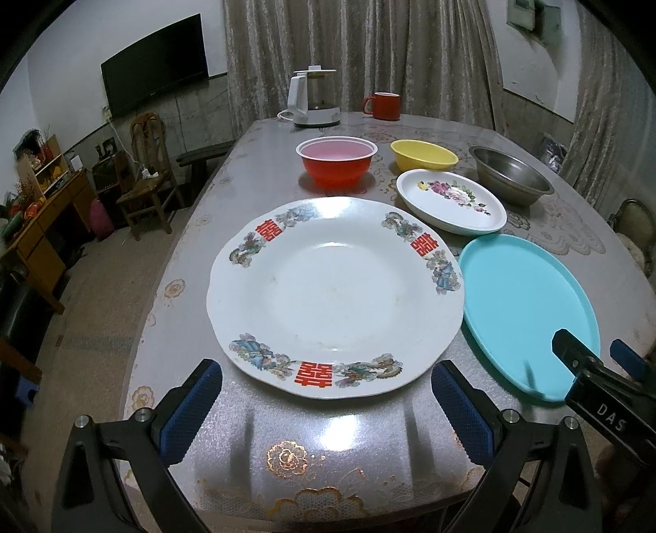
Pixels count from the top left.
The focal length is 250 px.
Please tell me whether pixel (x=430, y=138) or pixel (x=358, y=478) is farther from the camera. pixel (x=430, y=138)
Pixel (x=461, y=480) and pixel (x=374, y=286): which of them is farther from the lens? pixel (x=374, y=286)
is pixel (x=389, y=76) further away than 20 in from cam yes
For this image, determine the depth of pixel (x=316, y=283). 8.1 in
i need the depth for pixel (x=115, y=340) 43.4 in
